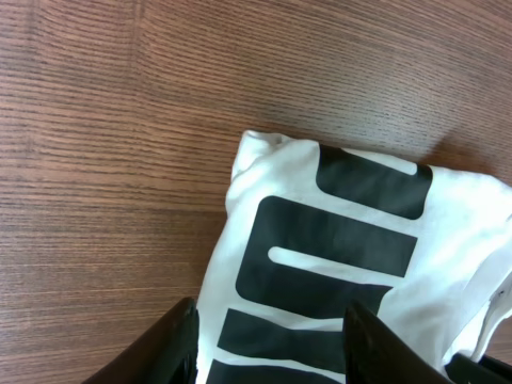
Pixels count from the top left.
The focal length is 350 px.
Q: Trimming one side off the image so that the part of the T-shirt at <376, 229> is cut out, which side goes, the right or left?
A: Right
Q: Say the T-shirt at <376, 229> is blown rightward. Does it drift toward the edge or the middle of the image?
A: The edge
